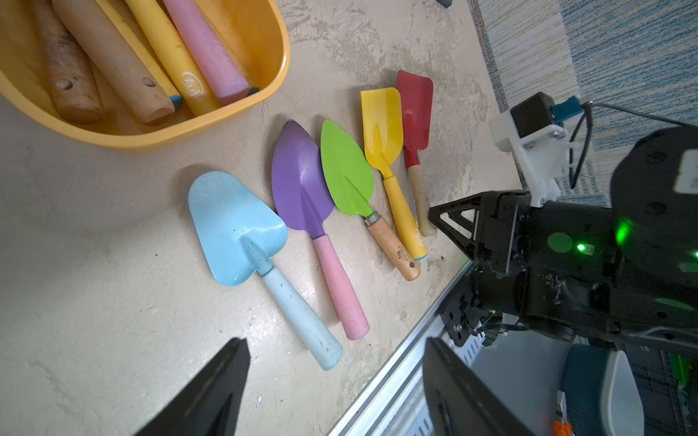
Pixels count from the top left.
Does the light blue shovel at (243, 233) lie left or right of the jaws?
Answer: Left
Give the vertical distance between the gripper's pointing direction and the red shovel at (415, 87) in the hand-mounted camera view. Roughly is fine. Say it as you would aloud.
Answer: Up: eight centimetres
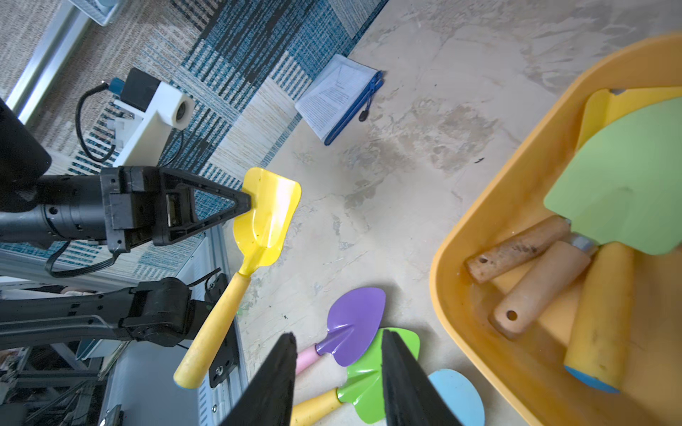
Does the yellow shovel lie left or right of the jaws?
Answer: Left
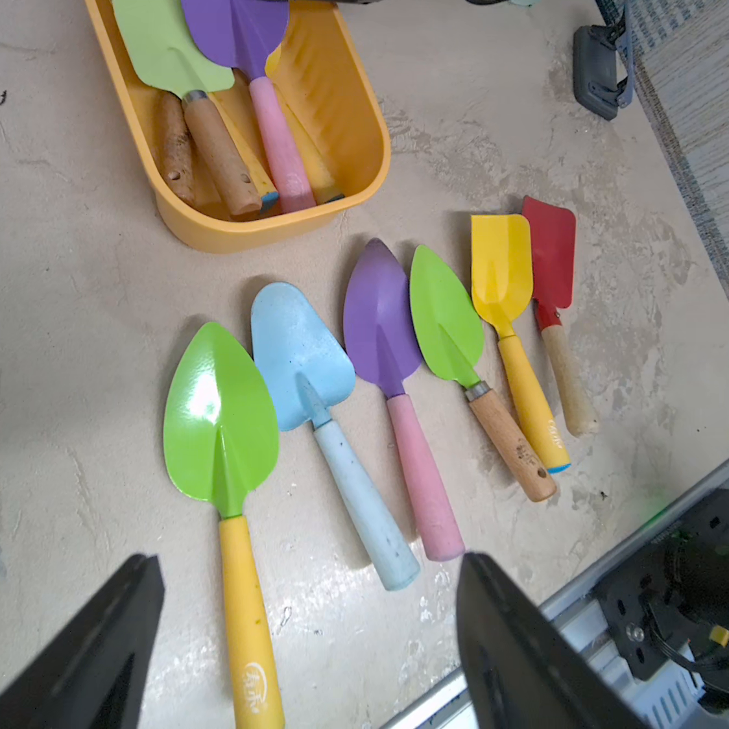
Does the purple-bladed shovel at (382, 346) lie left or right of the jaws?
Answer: Right
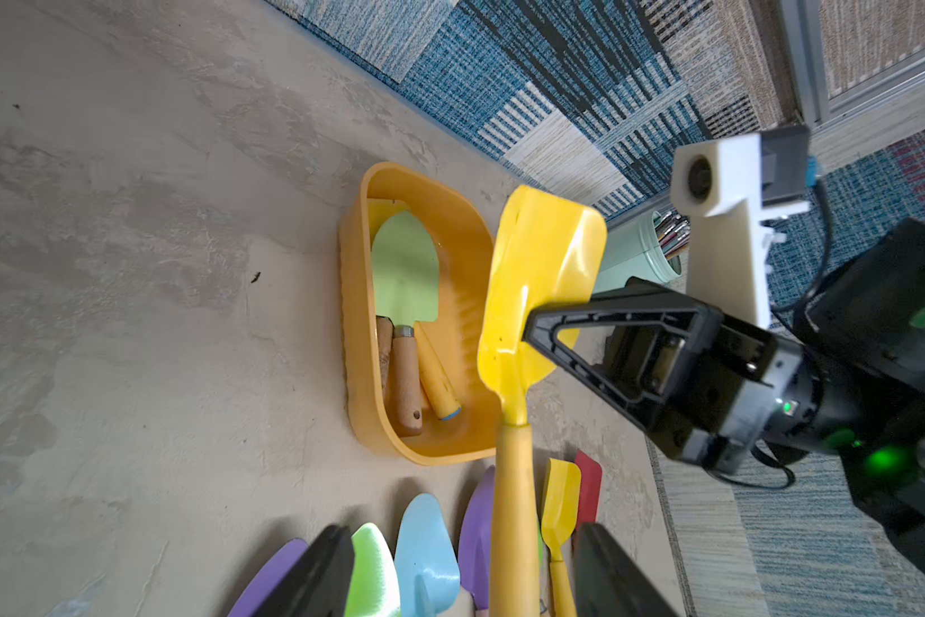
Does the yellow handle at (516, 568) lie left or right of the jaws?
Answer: Right
